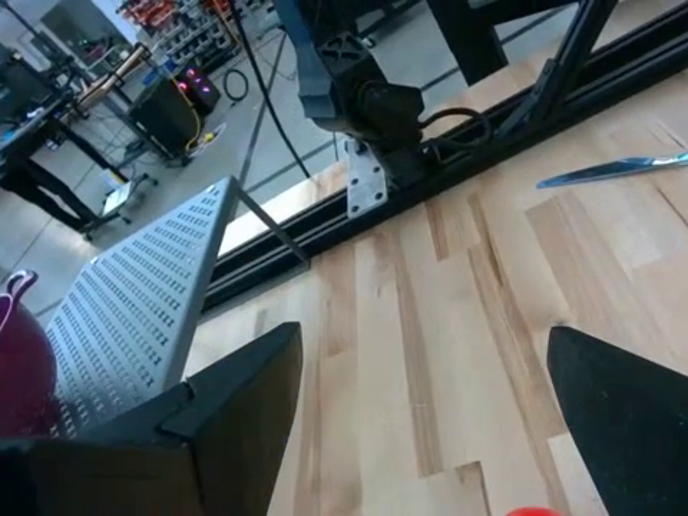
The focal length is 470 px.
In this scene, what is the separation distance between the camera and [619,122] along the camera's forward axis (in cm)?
39.6

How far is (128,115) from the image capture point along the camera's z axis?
399.0cm

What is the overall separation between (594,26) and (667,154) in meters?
0.124

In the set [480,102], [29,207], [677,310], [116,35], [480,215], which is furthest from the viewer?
[29,207]

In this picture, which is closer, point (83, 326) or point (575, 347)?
point (575, 347)

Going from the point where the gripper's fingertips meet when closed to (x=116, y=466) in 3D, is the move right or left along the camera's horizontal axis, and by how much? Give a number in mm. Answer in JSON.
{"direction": "left", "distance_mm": 42}

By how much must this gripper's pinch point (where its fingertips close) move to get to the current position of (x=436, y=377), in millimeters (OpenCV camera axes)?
(50, 69, 232)

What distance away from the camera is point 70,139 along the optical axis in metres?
3.840

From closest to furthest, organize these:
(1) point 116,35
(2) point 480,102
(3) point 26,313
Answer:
(3) point 26,313
(2) point 480,102
(1) point 116,35

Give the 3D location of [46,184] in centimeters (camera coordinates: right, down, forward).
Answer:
(-232.3, -57.9, 383.4)

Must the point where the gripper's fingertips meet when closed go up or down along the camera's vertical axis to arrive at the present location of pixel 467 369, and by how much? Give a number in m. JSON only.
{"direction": "down", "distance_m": 0.060}

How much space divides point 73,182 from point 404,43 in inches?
124.93

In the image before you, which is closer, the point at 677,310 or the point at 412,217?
the point at 677,310

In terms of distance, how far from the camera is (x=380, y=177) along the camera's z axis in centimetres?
52.3

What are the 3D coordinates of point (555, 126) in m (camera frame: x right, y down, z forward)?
(0.203, -0.126, 0.430)

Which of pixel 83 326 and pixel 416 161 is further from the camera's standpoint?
pixel 416 161

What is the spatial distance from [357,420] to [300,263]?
230mm

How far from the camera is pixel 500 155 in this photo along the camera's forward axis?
0.451 metres

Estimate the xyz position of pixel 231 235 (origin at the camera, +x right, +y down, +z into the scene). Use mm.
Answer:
(-160, -32, 683)

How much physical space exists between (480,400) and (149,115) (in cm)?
426.4

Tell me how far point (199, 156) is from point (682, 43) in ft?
13.155

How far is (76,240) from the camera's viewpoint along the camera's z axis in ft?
14.029

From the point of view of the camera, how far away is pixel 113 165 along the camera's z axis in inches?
169.91

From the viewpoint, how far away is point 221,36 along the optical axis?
5.200 meters

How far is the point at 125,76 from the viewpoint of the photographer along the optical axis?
4296 millimetres

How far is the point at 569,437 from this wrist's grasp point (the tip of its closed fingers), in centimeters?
20.6

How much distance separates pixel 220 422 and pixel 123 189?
14.993ft
